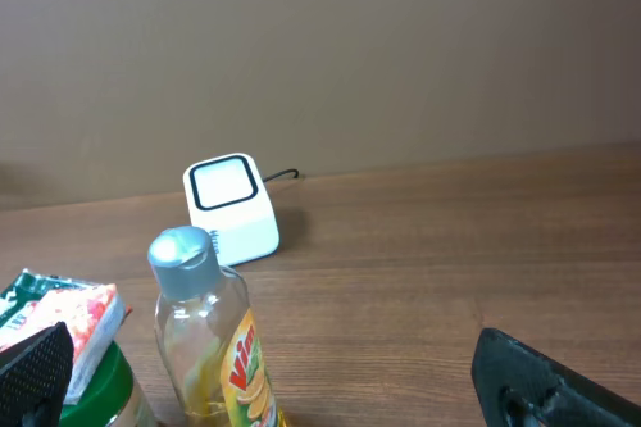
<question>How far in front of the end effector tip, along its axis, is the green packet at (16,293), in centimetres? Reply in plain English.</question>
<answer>Only counting the approach direction, the green packet at (16,293) is forward of the fingertip plane by 15.1 centimetres.</answer>
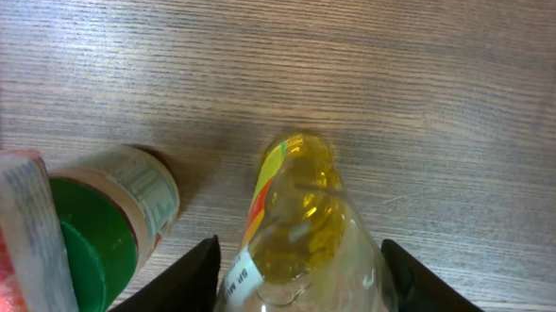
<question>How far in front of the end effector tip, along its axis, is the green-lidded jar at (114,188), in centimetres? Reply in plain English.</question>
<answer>Only counting the approach direction, the green-lidded jar at (114,188) is forward of the fingertip plane by 4.5 centimetres.</answer>
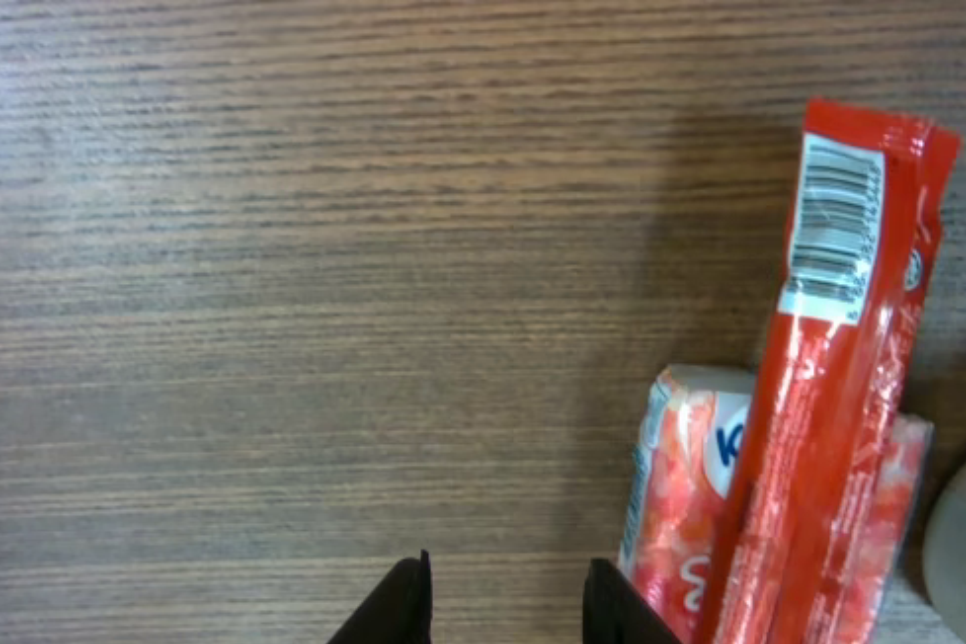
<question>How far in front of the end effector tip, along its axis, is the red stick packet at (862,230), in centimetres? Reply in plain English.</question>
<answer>Only counting the approach direction, the red stick packet at (862,230) is forward of the fingertip plane by 3.9 centimetres.</answer>
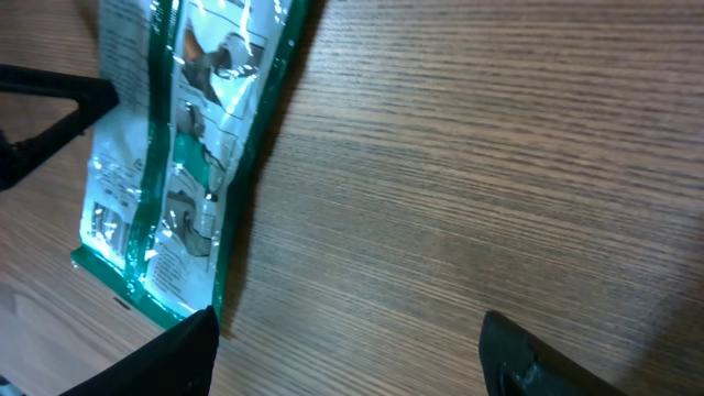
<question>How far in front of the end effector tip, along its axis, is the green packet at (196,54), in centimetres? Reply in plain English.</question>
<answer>Only counting the approach direction, the green packet at (196,54) is forward of the fingertip plane by 12.1 centimetres.</answer>
